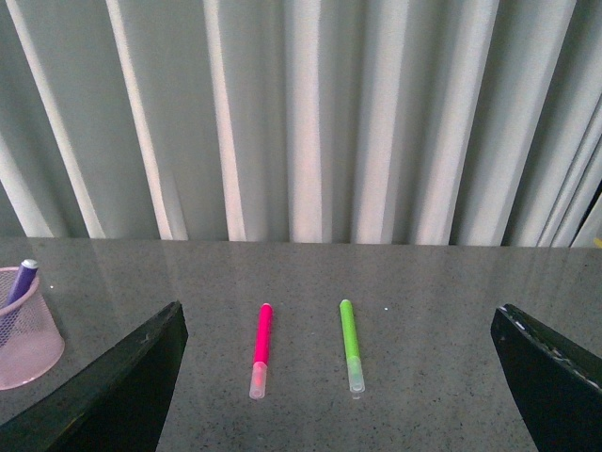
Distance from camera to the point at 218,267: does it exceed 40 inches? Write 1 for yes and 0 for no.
0
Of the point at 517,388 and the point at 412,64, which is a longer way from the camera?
I'd go with the point at 412,64.
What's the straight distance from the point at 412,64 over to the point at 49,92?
20.4 inches
